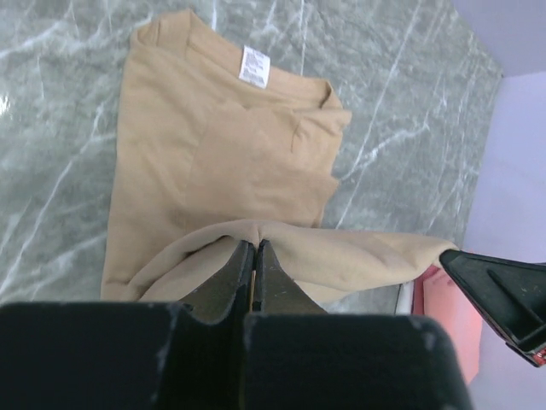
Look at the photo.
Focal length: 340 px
Quick one: depth of the spot at [374, 354]? Measure in mm. Answer in JSON. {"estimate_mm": 31}
How far does the camera sit from the spot at [339, 388]? Measure in mm. Answer in JSON. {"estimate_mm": 29}
which one is more distant the spot at [353, 279] or the spot at [202, 45]
Answer in JSON. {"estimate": "spot at [202, 45]"}
